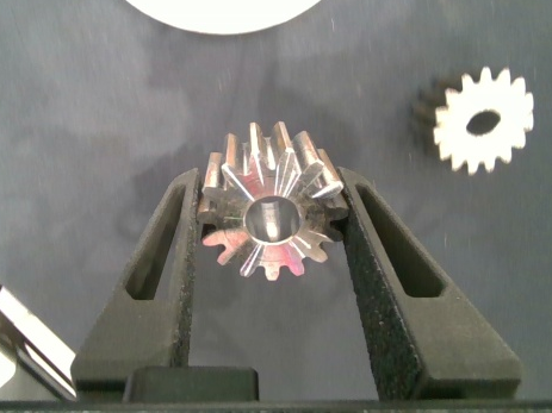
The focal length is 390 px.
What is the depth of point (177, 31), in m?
0.174
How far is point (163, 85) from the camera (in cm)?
18.3
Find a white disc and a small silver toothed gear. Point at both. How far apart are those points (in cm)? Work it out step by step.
White disc: at (208, 8), depth ~ 16.4 cm
Small silver toothed gear: at (500, 97), depth ~ 16.0 cm
Gap across the image ~ 12.8 cm
Depth gap = 16.4 - 16.0 = 0.4 cm
Straight-line distance = sqrt(gap across the image**2 + depth gap**2) = sqrt(12.8**2 + 0.4**2) = 12.8 cm
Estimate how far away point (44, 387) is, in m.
0.314
